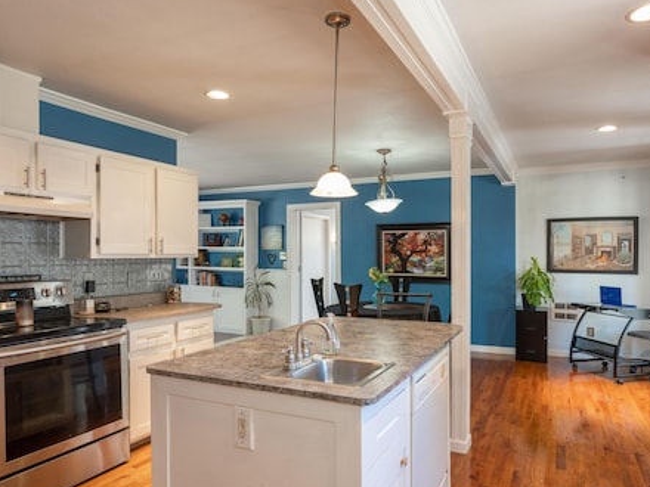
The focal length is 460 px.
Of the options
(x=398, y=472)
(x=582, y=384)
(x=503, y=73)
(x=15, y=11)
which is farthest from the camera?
(x=582, y=384)

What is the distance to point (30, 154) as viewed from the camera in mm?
2958

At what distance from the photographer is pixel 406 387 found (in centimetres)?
184

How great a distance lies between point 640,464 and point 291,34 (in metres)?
3.30

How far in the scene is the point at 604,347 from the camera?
5041mm

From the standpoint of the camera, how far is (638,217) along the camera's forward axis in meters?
5.27

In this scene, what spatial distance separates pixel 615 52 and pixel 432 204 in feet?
12.7

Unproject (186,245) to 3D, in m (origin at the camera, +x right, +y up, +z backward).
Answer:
(-1.17, -0.02, -4.03)

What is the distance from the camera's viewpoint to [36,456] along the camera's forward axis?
256cm

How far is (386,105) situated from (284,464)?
8.80 ft

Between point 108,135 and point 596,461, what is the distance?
4.20 meters

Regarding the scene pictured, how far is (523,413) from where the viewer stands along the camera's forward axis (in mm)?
3747

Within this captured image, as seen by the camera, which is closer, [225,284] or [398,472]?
[398,472]

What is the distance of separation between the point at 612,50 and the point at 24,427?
3.74 meters

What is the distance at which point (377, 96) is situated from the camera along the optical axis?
3.26 m

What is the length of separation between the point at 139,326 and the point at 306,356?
1793 millimetres

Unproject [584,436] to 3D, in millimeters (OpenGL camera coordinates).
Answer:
(1904, -1414, -3263)

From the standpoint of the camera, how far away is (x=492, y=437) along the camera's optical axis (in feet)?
10.8

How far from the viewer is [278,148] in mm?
4886

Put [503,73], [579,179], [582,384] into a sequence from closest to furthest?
[503,73] → [582,384] → [579,179]

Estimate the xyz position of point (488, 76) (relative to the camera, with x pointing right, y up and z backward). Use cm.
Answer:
(102, 104, -285)

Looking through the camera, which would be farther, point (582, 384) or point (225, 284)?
point (225, 284)

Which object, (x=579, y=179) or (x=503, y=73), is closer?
(x=503, y=73)
